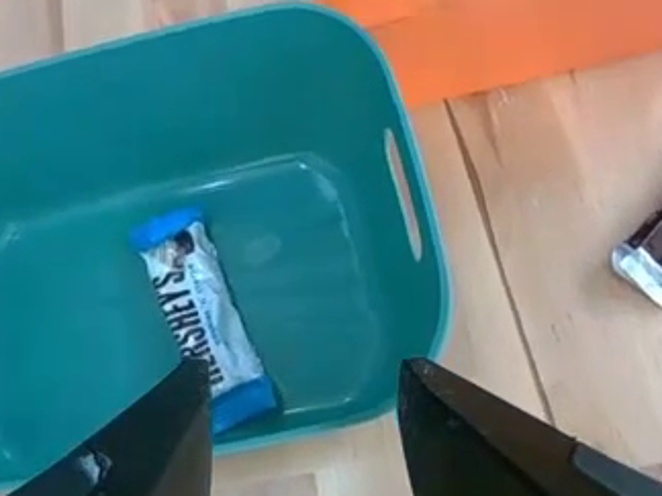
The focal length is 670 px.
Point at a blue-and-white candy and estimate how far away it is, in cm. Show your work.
Pixel: (207, 329)
Edge pixels: (163, 216), (249, 422)
Size in pixels = √((249 - 163)² + (422 - 216)²) = 223 px
Actual size ≈ 9.2 cm
Depth = focal length · actual size / size in pixels = 670 · 9.2 / 223 = 27.6 cm
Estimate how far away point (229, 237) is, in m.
0.285
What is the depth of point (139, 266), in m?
0.288
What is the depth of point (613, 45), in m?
0.272
